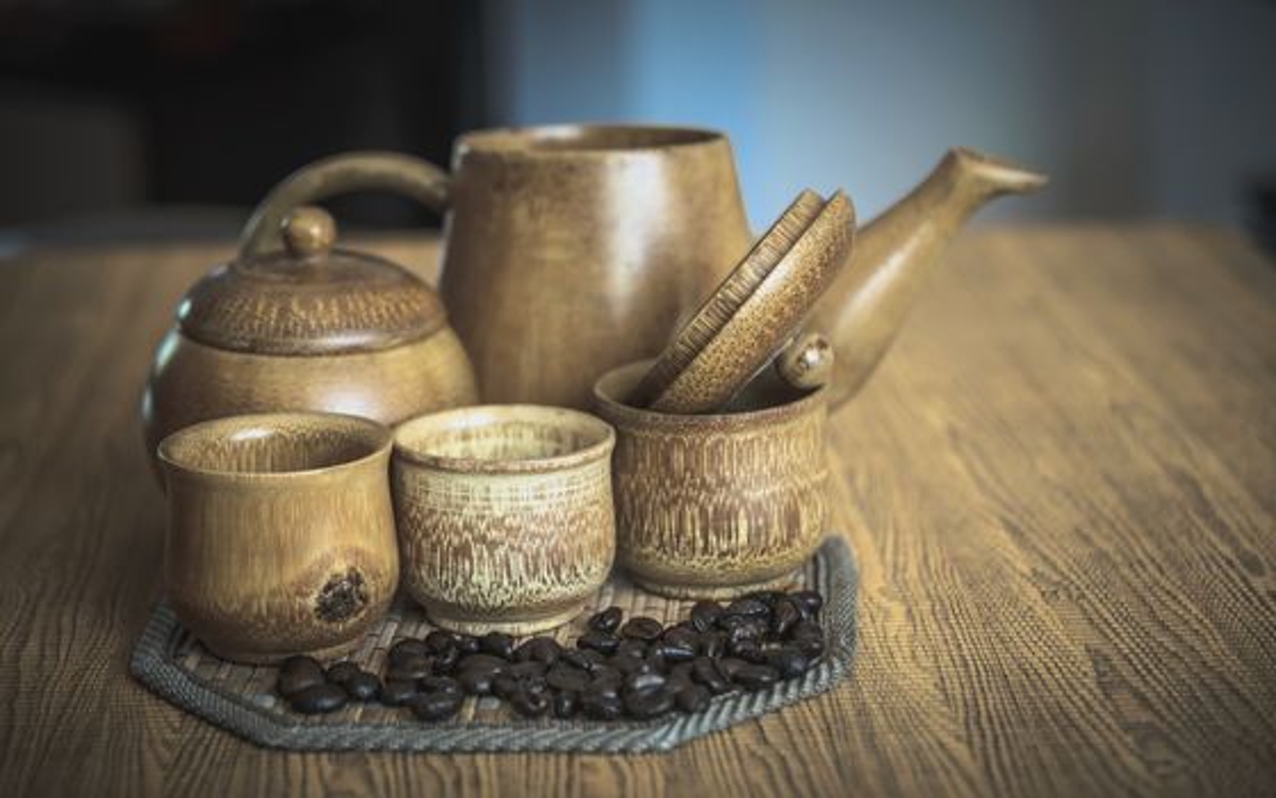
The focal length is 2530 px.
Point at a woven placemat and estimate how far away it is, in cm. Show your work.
Pixel: (481, 714)
Opposite edges: (140, 680), (851, 660)
Span in pixels = √((851 − 140)² + (680 − 660)²) = 711 px
Physical span ≈ 17.3 cm
Distance = focal length × physical span ÷ span in pixels = 2530 × 17.3 ÷ 711 = 61.6 cm
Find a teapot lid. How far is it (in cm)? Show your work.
Pixel: (311, 299)
Opposite edges: (183, 302), (436, 297)
Span in pixels = √((436 − 183)² + (302 − 297)²) = 253 px
Physical span ≈ 6.9 cm
Distance = focal length × physical span ÷ span in pixels = 2530 × 6.9 ÷ 253 = 69.0 cm
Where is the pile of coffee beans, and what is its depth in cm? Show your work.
Pixel: (584, 669)
Opposite edges: (279, 691), (821, 641)
Span in pixels = √((821 − 279)² + (691 − 641)²) = 544 px
Physical span ≈ 13.5 cm
Distance = focal length × physical span ÷ span in pixels = 2530 × 13.5 ÷ 544 = 62.8 cm
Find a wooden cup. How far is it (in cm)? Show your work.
Pixel: (279, 532)
Opposite edges: (279, 660), (281, 413)
Span in pixels = √((281 − 279)² + (660 − 413)²) = 247 px
Physical span ≈ 6.1 cm
Distance = focal length × physical span ÷ span in pixels = 2530 × 6.1 ÷ 247 = 62.5 cm
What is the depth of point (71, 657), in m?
0.653
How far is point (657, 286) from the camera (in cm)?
73.7
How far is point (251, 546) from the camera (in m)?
0.618
